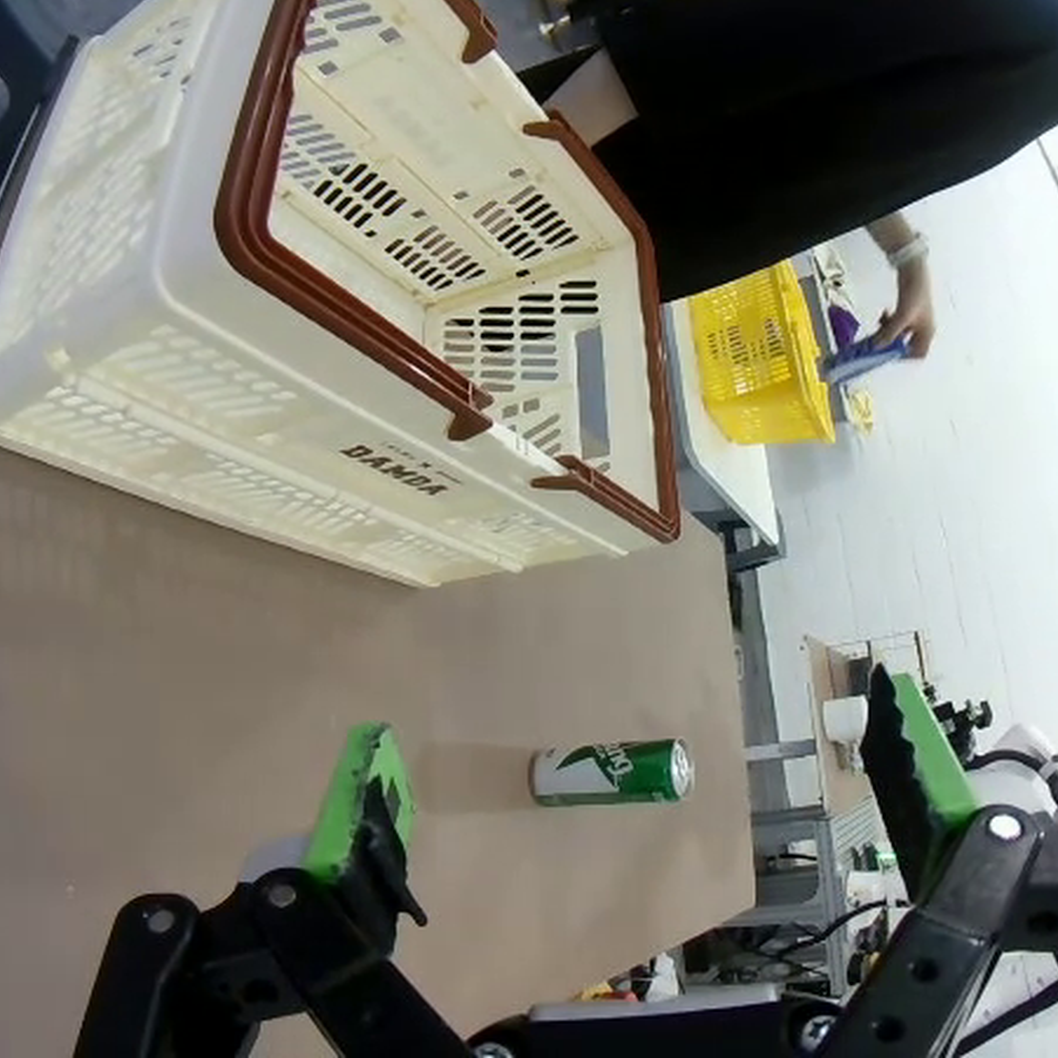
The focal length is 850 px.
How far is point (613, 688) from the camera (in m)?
0.90
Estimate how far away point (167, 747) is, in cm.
38.8
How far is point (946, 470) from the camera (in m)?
4.50
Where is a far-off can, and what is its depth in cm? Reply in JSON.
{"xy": [618, 770], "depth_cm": 68.0}
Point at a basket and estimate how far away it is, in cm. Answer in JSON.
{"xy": [320, 296], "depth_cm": 25.3}
